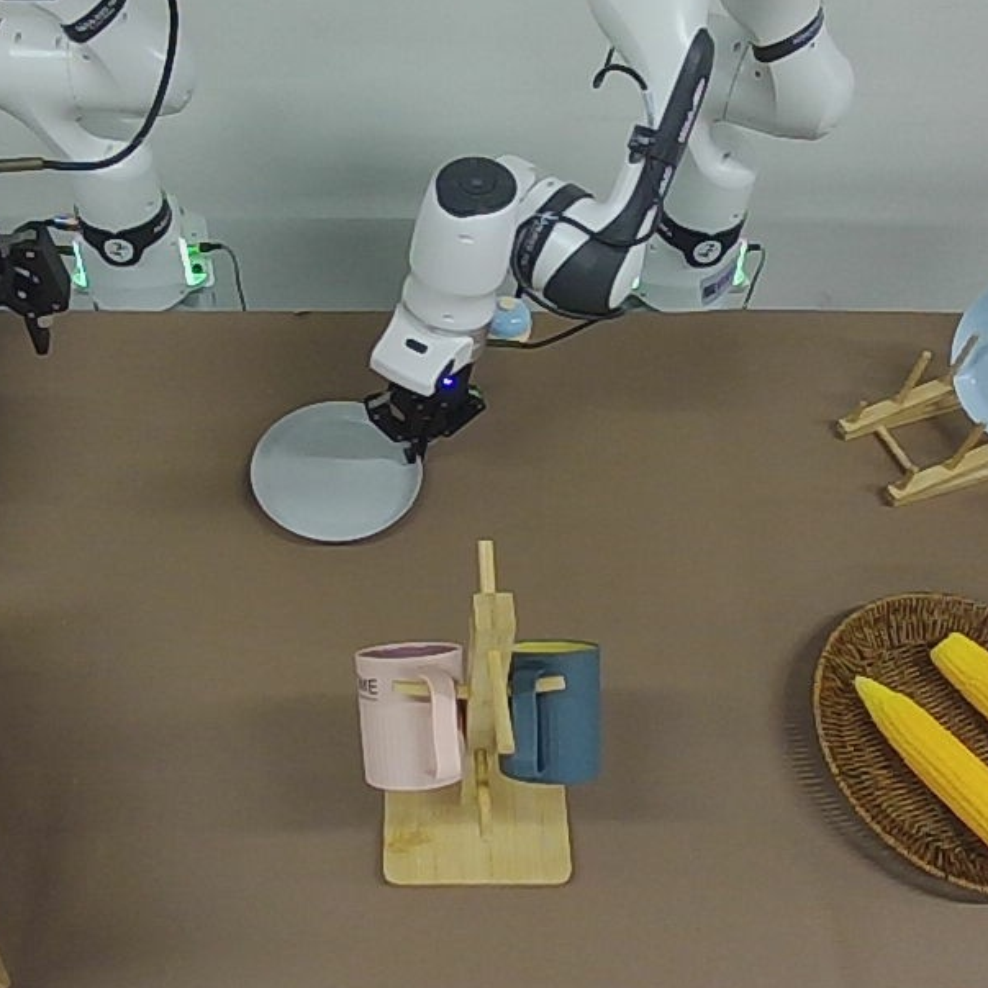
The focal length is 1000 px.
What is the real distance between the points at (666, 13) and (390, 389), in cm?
41.9
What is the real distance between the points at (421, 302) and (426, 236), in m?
0.067
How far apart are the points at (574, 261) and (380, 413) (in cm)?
26.1
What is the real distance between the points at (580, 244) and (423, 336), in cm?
16.1
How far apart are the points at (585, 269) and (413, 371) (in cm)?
17.5
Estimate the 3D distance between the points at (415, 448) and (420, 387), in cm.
18.8
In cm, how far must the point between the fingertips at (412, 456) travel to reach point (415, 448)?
2.7
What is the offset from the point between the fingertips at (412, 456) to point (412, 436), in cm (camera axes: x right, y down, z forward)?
0.1, -1.9, -4.8
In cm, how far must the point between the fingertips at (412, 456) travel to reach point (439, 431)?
5.6
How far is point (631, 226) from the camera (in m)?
0.870
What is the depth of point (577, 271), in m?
0.876
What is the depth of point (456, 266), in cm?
85.3
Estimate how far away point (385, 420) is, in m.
1.034
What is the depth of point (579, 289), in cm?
88.2
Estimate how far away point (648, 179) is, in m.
0.859
